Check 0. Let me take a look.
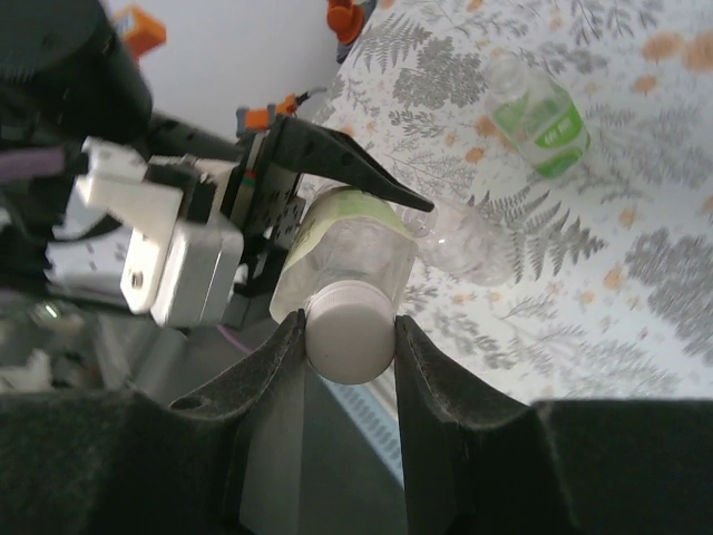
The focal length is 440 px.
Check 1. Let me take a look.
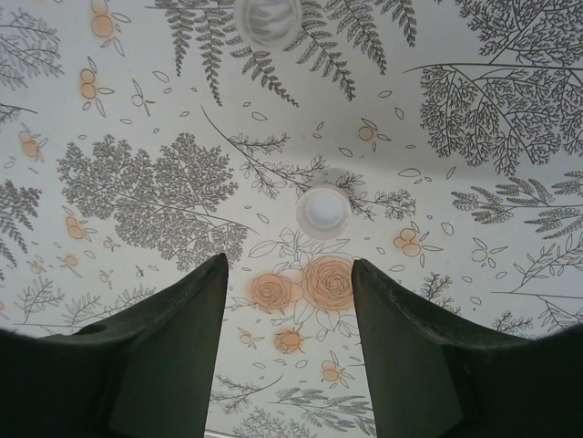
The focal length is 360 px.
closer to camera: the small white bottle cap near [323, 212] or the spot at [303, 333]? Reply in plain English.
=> The nearer to the camera, of the small white bottle cap near [323, 212] and the spot at [303, 333], is the small white bottle cap near [323, 212].
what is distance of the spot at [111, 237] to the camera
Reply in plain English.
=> Along the camera's viewing axis, the spot at [111, 237] is 0.241 meters out.
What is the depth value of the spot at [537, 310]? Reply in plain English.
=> The z-distance from the camera to the spot at [537, 310] is 0.206 meters.
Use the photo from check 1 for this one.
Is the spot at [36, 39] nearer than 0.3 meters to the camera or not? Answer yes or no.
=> yes
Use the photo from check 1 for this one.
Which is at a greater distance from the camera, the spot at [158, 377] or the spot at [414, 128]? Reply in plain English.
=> Given the spot at [158, 377] and the spot at [414, 128], the farther one from the lens is the spot at [414, 128].
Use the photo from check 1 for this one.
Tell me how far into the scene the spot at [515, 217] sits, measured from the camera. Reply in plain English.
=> Looking through the camera, the spot at [515, 217] is about 0.191 meters away.
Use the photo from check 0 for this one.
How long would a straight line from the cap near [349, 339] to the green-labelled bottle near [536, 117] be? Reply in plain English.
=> The distance from the cap near [349, 339] to the green-labelled bottle near [536, 117] is 0.317 meters.
